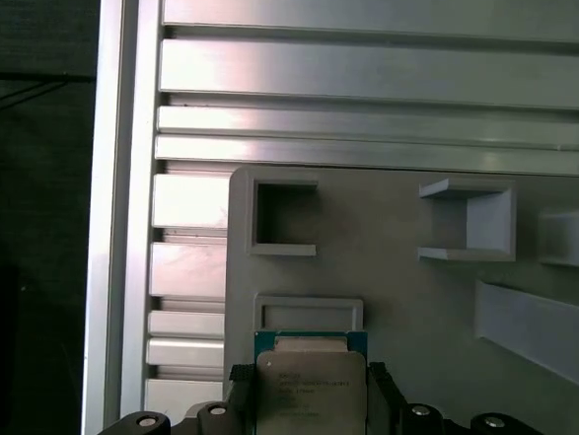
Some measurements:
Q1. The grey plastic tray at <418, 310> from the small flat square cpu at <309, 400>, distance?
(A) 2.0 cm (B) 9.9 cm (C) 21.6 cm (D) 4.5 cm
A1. B

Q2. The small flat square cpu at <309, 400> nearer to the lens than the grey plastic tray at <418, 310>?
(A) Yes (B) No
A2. A

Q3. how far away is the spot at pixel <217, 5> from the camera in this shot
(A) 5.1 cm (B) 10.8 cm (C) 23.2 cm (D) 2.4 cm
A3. C

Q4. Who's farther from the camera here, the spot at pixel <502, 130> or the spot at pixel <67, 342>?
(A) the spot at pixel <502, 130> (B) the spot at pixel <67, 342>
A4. B

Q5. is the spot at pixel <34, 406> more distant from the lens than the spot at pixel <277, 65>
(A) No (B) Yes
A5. B

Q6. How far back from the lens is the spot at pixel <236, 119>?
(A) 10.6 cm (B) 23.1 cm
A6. B

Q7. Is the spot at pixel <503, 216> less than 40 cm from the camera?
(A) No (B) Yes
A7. B

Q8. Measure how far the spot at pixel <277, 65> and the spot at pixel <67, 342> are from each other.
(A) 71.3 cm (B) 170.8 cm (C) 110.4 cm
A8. C

